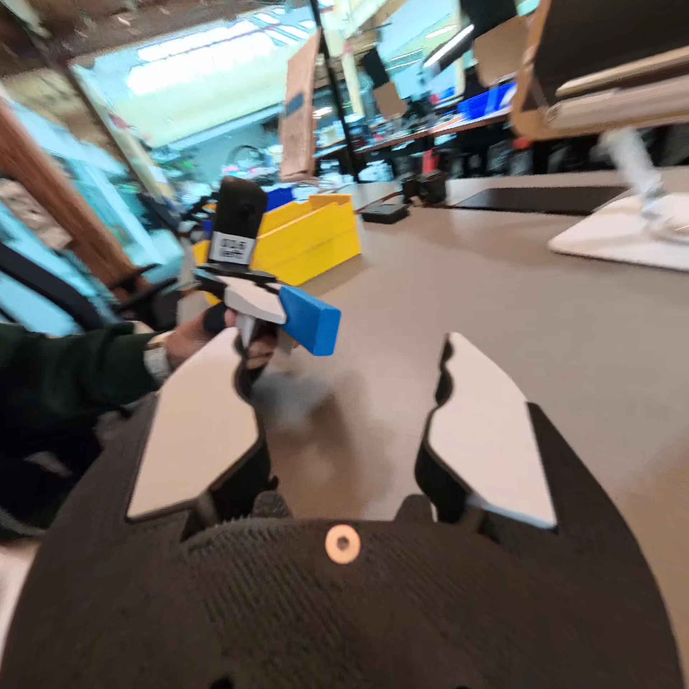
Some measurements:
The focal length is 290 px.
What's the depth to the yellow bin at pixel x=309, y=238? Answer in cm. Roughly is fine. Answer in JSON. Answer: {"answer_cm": 48}
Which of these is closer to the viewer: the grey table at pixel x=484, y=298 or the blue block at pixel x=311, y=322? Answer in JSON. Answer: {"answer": "blue block"}
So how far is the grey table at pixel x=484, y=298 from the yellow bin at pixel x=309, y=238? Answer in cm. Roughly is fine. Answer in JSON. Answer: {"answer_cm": 30}
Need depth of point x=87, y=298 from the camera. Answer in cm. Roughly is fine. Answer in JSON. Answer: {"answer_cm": 110}
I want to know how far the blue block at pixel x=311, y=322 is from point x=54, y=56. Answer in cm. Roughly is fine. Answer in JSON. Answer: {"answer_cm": 655}
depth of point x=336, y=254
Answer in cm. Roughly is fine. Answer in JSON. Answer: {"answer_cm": 52}
